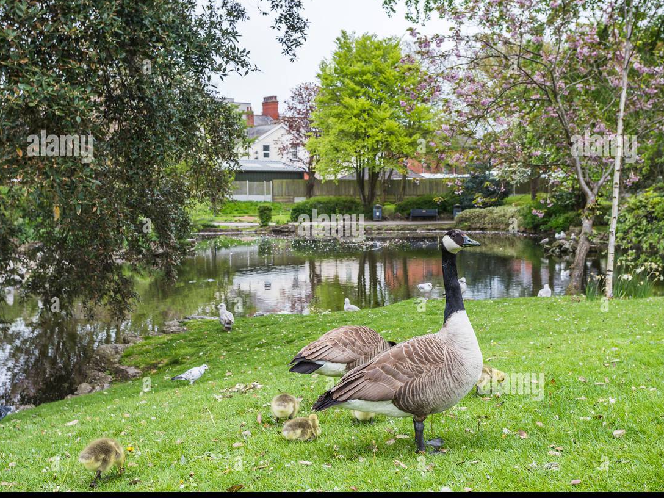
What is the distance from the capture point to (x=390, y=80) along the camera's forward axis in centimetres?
5928

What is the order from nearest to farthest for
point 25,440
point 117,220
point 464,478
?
point 464,478, point 25,440, point 117,220

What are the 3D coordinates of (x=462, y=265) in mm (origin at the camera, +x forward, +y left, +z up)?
(35603, -8231, -1060)

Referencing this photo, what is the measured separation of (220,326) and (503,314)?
9927mm

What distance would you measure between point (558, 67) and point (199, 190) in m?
13.8

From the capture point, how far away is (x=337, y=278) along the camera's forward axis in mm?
31861

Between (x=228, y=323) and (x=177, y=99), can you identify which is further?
(x=228, y=323)

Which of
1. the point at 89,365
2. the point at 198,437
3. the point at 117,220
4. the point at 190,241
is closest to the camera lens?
the point at 198,437

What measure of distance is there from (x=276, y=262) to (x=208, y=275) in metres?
5.75

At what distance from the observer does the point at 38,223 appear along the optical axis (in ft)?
55.6

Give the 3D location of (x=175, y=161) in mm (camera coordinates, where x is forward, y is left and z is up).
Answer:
(14006, 3868, 2162)

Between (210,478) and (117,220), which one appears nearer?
(210,478)

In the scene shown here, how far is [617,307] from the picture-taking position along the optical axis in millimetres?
17252

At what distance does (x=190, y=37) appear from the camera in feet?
38.6

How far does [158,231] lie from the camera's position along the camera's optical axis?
16120 mm

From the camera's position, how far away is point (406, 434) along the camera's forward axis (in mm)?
6754

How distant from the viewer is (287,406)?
760 cm

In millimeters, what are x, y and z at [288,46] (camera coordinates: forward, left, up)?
(16932, 1300, 6027)

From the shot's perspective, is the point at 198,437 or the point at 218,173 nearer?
the point at 198,437

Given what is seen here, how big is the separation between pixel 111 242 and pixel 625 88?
15943 millimetres

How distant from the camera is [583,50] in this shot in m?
20.4

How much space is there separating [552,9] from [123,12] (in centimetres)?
1604

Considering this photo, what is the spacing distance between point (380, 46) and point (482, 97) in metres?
40.7
